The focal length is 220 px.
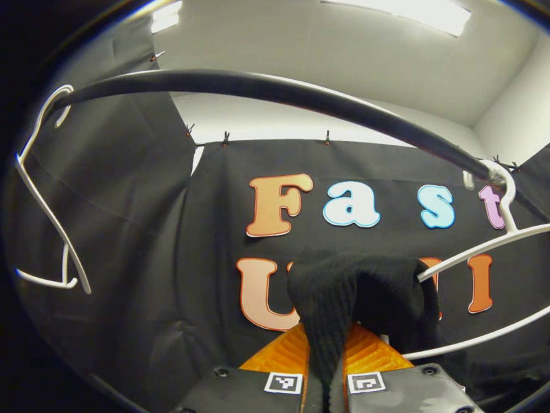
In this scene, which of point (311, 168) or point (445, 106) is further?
point (445, 106)

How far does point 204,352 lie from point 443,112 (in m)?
2.922

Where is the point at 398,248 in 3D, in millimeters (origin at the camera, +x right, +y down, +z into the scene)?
(492, 193, 741)

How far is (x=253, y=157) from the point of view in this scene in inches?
43.11

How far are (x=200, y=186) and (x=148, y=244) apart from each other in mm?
436

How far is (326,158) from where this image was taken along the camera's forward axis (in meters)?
1.026

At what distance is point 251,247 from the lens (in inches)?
34.84

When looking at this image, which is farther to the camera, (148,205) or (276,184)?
(276,184)

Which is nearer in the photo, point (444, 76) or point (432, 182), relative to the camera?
point (432, 182)

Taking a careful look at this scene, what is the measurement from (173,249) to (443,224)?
117.7cm

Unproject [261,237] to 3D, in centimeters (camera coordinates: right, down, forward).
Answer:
(-6.2, 14.7, 89.4)

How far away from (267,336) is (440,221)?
93.2 cm

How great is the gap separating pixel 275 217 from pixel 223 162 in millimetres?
474

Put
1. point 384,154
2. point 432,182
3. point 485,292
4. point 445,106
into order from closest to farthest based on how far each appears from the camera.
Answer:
1. point 485,292
2. point 432,182
3. point 384,154
4. point 445,106

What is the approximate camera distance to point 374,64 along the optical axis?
4.330 feet

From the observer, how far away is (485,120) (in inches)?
50.05

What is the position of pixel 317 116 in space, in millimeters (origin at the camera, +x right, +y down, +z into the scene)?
(286, -783, 1467)

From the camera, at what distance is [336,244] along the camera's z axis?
0.823 m

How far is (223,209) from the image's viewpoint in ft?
3.242

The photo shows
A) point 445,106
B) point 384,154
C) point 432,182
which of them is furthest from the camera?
point 445,106

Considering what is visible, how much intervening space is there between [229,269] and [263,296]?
0.633 feet

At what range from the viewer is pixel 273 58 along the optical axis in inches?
56.91

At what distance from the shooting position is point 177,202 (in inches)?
36.34
